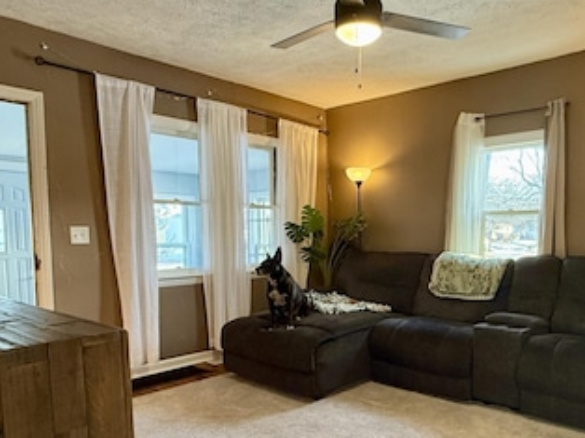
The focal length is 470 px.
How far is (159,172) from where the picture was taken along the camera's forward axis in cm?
448

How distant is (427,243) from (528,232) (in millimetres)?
996

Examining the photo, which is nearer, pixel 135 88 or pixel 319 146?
pixel 135 88

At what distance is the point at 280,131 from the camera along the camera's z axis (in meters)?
5.04

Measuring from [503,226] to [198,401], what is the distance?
9.78 feet

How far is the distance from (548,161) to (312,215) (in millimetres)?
2342

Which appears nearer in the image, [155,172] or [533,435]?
[533,435]

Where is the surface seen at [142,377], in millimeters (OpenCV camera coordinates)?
(-1208, 1348, 3991)

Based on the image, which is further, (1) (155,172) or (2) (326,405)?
(1) (155,172)

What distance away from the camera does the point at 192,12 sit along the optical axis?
330 centimetres

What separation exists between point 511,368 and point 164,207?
3170 millimetres

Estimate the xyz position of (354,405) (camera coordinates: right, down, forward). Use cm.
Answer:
(45, 130, 308)

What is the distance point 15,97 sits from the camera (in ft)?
11.8

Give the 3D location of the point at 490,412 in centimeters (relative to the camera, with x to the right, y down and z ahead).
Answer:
(133, 129, 282)

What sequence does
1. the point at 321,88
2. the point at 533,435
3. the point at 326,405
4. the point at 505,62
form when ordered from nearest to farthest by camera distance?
the point at 533,435 → the point at 326,405 → the point at 505,62 → the point at 321,88

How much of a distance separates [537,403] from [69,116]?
151 inches

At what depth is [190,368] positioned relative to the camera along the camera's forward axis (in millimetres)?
4312

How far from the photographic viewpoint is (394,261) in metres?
4.43

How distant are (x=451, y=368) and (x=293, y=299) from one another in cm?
128

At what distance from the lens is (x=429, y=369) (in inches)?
126

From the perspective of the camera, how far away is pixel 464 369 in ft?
9.92

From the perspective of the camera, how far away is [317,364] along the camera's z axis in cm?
319

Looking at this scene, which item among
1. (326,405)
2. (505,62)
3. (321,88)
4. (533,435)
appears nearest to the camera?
(533,435)
